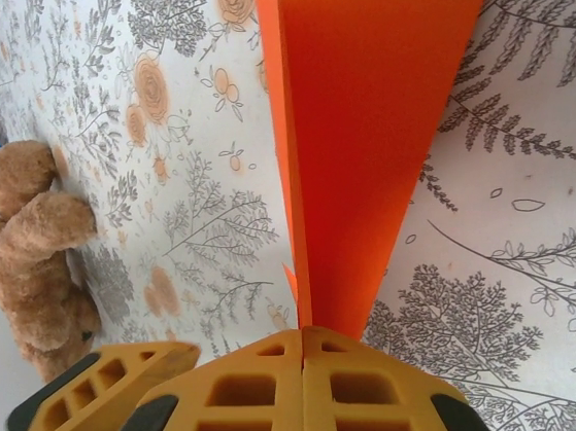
The direct distance between the flowered desk at (527, 264) and the paper plane at (372, 110) works out to 69mm.
The direct distance between the spot at (320, 241) and the spot at (467, 217) works out to 53mm.
The direct distance between the spot at (479, 313) and the spot at (248, 13) works out to 152mm.
The direct distance between the spot at (234, 274) and the spot at (37, 45) works out to 321mm.
From the camera's viewpoint, the closer of the paper plane at (372, 110) and the spot at (248, 13) is the paper plane at (372, 110).
The flowered desk at (527, 264) is at a depth of 123mm.
The depth of the spot at (479, 313) is 141mm.
